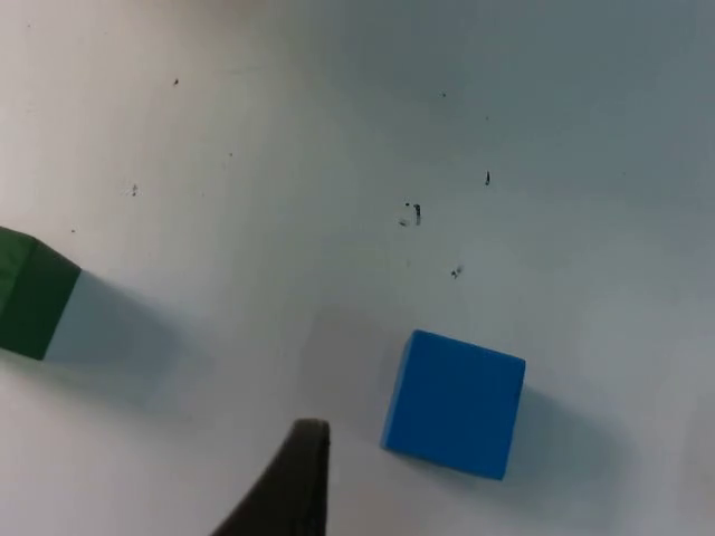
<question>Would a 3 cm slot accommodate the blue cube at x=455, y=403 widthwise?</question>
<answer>No</answer>
